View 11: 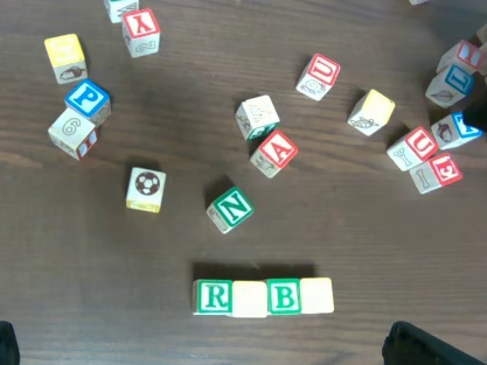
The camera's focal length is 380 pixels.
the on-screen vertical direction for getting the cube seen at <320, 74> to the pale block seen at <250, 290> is down
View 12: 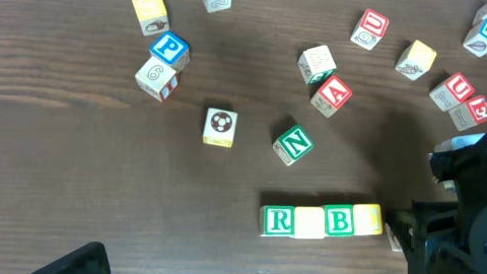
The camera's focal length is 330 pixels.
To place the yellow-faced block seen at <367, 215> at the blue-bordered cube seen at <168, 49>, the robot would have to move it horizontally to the left in the image.
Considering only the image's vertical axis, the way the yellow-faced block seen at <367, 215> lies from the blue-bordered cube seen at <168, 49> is down.
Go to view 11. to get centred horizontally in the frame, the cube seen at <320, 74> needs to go left.
